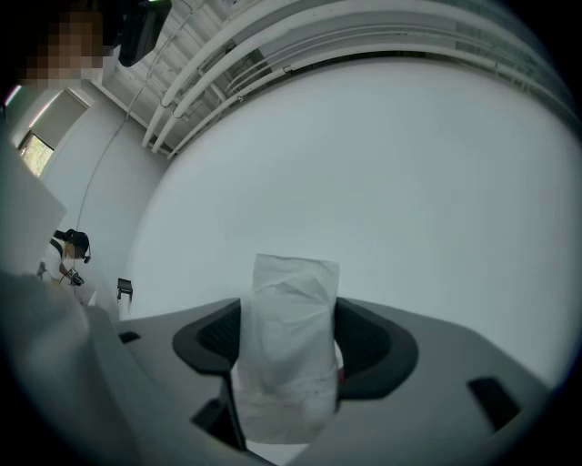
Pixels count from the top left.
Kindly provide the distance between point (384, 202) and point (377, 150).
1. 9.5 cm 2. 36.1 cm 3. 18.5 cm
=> 1
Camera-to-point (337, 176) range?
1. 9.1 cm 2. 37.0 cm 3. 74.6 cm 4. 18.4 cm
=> 4
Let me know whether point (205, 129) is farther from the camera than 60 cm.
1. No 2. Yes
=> 2
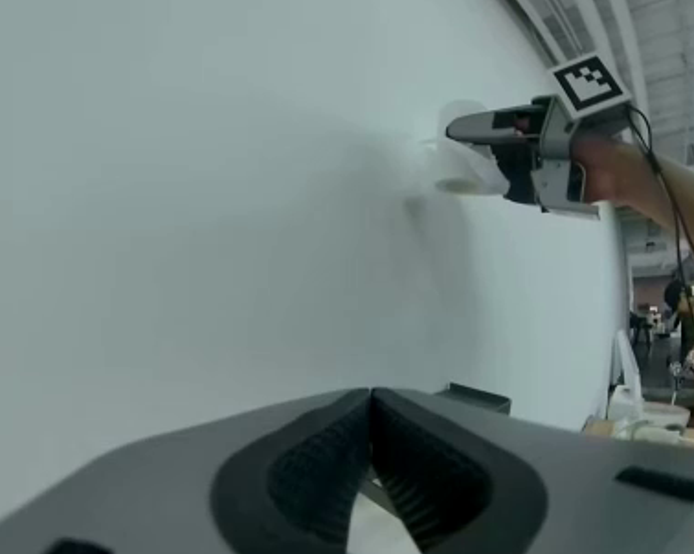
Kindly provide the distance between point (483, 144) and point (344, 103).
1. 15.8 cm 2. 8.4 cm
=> 1
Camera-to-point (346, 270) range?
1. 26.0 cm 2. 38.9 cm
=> 1
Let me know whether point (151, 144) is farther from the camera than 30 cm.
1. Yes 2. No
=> 2
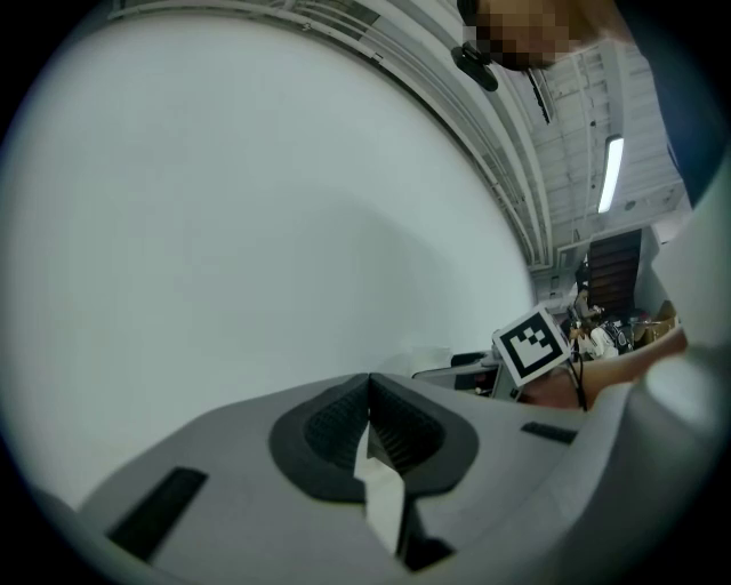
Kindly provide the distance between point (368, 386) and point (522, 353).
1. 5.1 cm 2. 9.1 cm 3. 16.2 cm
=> 3
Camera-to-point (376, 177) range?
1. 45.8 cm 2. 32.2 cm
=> 2
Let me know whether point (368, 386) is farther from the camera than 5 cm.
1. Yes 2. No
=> 1
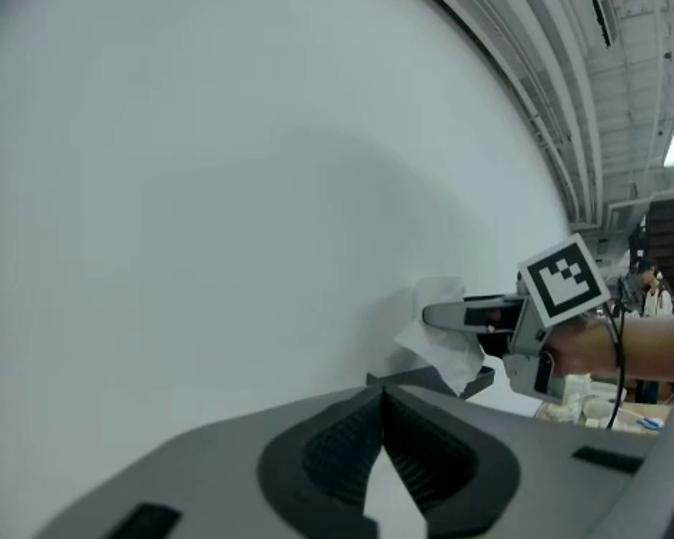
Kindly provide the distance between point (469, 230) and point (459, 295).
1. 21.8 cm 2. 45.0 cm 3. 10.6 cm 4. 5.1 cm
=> 1
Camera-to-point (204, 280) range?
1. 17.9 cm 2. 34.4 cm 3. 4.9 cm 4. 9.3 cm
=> 1
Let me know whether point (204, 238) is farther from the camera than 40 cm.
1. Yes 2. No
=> 2
